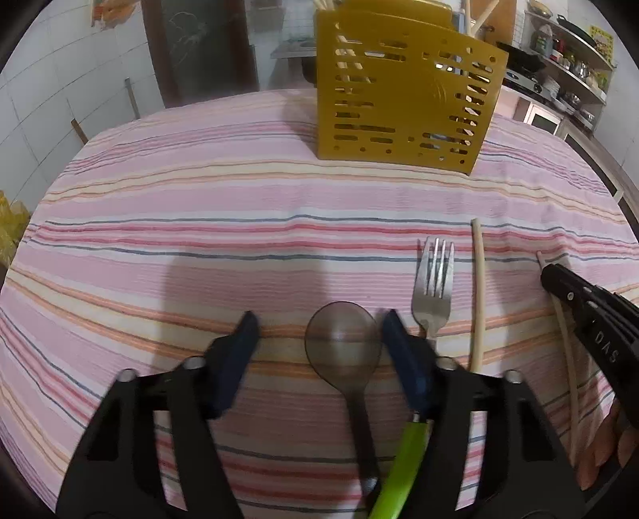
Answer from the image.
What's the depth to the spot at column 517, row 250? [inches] 5.5 in.
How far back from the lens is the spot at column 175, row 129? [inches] Looks like 9.8 in.
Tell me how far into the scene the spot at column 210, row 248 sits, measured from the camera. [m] About 0.145 m.
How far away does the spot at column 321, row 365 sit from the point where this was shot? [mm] 106 mm.
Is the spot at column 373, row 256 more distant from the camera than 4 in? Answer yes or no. yes
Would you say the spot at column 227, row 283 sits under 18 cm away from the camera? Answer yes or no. yes
